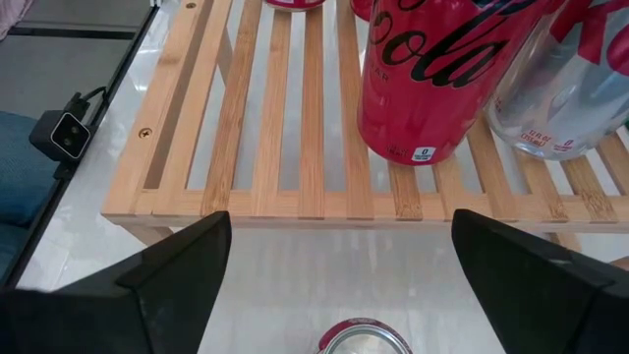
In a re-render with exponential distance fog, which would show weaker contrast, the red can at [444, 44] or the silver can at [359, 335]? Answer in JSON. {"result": "the silver can"}
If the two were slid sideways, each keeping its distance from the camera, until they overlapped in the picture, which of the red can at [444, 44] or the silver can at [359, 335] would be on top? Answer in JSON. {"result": "the red can"}
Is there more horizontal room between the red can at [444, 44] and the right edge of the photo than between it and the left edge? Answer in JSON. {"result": "no"}
